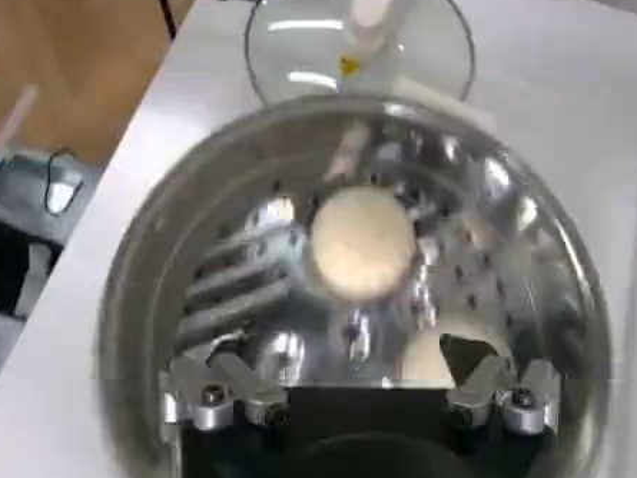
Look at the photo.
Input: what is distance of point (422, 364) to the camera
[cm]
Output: 31.8
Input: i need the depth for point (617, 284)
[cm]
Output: 52.9
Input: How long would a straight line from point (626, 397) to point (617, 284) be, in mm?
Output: 124
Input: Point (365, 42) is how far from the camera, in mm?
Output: 582
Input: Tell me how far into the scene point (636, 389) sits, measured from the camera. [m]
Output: 0.480
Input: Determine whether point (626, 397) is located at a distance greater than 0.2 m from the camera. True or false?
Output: True
